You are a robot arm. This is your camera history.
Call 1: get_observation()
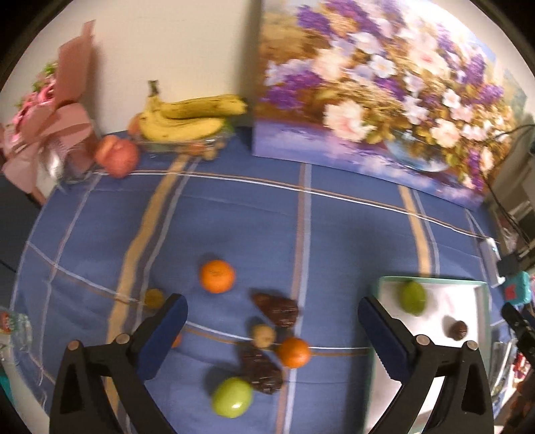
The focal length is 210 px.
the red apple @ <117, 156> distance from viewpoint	28cm
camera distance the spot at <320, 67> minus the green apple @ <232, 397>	7cm
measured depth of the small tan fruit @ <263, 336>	20cm
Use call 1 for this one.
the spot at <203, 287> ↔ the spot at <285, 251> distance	11cm
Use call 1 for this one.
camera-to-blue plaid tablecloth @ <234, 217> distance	28cm
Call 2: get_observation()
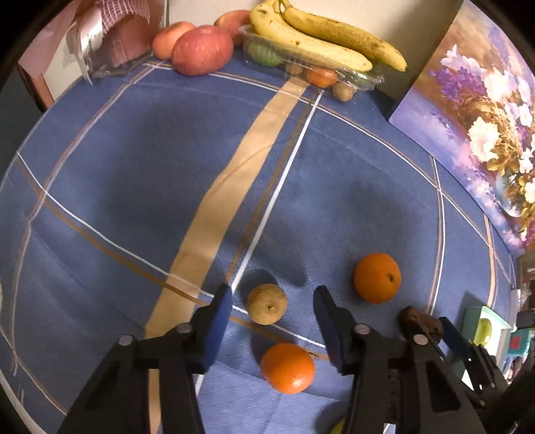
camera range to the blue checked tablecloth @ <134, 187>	14cm
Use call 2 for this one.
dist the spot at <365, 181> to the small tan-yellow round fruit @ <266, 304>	15cm
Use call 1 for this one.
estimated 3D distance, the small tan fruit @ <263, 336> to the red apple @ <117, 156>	38cm
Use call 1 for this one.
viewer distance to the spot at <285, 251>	26cm
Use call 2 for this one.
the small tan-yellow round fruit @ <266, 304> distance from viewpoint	12cm
